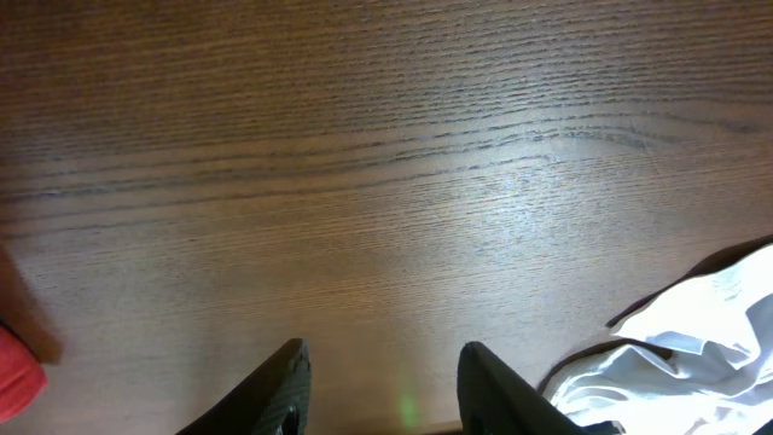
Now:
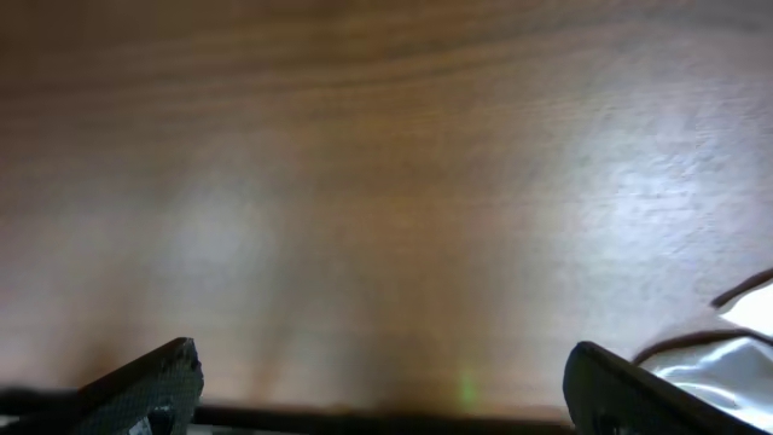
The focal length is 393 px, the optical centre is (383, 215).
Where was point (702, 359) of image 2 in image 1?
[600, 365]
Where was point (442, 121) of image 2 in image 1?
[400, 218]
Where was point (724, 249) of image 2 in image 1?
[616, 289]
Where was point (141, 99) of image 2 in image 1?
[50, 213]
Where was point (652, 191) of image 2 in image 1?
[570, 256]
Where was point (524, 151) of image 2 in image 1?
[471, 236]
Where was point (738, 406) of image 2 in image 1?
[627, 398]
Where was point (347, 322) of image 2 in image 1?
hidden
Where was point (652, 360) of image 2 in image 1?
[565, 370]
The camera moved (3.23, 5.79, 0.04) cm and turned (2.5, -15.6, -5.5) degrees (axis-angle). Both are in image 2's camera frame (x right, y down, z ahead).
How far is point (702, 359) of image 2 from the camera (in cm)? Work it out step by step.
Match in image 1: (600, 365)
Lens distortion: small
With the camera's turn undone = (600, 365) rotated by (-2.5, 15.6, 5.5) degrees = (754, 453)
Parallax in y = 453 - 359 = 94 px
Pixels from centre = 453 - 215 = 238 px
Depth = (focal length × move down - pixels from centre × move ahead) / parallax = (393 × 5.79 - 238 × 0.04) / 94 = (2275.47 - 9.52) / 94 = 2265.95 / 94 = 24.1 cm
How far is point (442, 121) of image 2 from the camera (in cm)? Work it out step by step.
Match in image 1: (400, 218)
Lens distortion: small
With the camera's turn undone = (400, 218) rotated by (-2.5, 15.6, 5.5) degrees = (510, 243)
Parallax in y = 243 - 121 = 122 px
Pixels from centre = 243 - 215 = 28 px
Depth = (focal length × move down - pixels from centre × move ahead) / parallax = (393 × 5.79 - 28 × 0.04) / 122 = (2275.47 - 1.12) / 122 = 2274.35 / 122 = 18.6 cm
